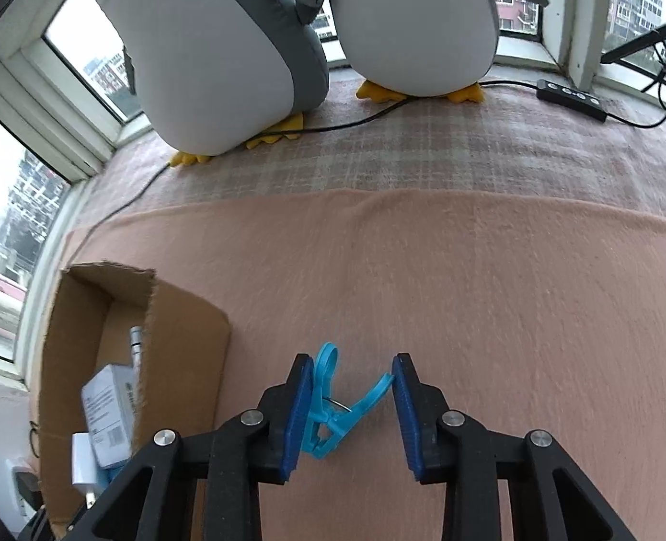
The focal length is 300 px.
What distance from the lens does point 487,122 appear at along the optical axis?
179 millimetres

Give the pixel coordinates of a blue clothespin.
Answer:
[337, 409]

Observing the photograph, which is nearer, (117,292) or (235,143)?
(117,292)

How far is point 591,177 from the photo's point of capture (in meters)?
0.14

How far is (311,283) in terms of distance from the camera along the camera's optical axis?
16.6cm

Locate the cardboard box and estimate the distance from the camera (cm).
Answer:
(182, 337), 12.6 cm

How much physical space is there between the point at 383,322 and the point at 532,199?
11.6 cm

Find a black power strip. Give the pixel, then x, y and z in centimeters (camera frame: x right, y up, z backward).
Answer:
[569,97], at (19.6, 15.3, -15.7)

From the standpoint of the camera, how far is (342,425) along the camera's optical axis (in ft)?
0.36

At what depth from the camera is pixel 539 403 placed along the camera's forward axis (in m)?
0.10

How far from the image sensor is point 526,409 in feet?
0.34

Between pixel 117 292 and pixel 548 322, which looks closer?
pixel 548 322

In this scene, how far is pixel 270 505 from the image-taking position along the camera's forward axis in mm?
121

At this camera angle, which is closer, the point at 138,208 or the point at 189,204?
the point at 189,204

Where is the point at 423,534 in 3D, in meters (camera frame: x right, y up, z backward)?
(0.041, -0.125, -0.094)

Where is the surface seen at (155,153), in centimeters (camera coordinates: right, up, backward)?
(-24.3, 16.1, -32.7)

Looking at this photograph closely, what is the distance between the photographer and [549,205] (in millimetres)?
138

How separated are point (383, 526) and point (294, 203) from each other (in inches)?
7.81

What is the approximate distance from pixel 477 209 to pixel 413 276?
0.183 ft

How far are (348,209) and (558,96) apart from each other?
0.21 m
